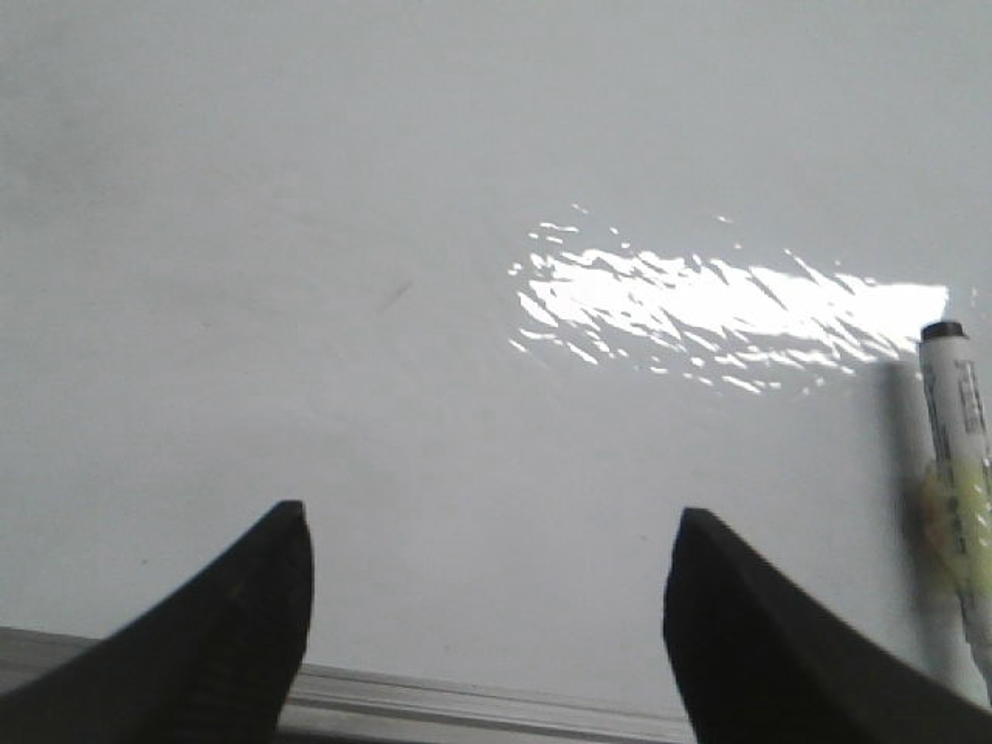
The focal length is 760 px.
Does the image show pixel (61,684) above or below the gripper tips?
below
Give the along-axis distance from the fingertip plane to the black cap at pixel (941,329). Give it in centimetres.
15.1
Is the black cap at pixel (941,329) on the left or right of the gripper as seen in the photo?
right
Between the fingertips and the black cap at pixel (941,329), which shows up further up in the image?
the black cap at pixel (941,329)
